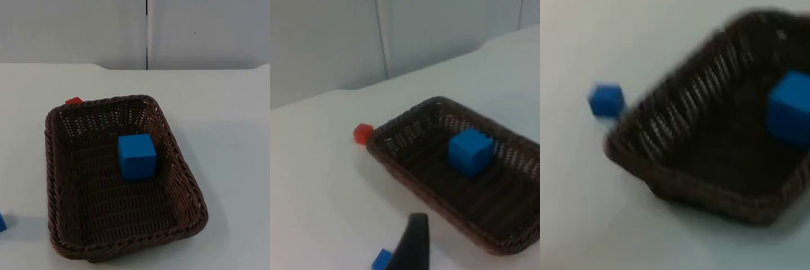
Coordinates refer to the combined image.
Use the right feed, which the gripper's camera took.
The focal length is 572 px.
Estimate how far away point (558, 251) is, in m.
0.511
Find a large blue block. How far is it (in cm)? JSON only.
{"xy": [800, 108], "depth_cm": 53.5}
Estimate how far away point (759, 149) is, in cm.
57.8
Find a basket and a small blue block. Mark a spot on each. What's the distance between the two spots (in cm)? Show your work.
Basket: at (749, 118), depth ≈ 61.4 cm
Small blue block: at (606, 100), depth ≈ 62.8 cm
Offset across the image ≈ 15.7 cm
Depth offset = 62.8 − 61.4 = 1.4 cm
Distance = √(offset across the image² + depth offset²) = √(15.7² + 1.4²) = 15.8 cm
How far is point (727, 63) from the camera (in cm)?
63.6
